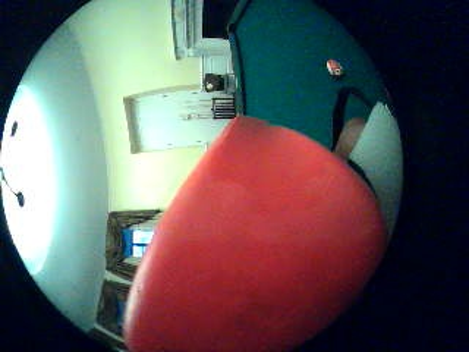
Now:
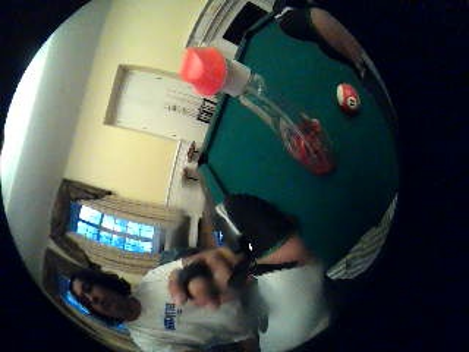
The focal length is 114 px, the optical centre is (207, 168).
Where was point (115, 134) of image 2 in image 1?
[144, 159]
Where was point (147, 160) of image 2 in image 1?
[182, 171]
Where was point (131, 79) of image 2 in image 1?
[139, 107]
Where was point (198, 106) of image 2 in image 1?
[210, 107]
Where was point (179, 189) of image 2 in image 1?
hidden
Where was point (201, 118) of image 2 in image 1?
[217, 116]
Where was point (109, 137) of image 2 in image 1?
[140, 163]
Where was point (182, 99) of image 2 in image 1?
[193, 106]
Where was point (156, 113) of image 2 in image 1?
[174, 128]
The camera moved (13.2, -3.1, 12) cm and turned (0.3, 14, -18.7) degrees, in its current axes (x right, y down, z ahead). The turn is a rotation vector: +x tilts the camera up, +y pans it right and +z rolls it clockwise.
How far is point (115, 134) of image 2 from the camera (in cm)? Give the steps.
In image 1: (144, 159)
Lens distortion: too large to triangulate
Depth by eye ≈ 211.7 cm
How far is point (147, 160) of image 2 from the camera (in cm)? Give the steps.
In image 1: (182, 171)
Lens distortion: too large to triangulate
Depth by eye ≈ 236.8 cm
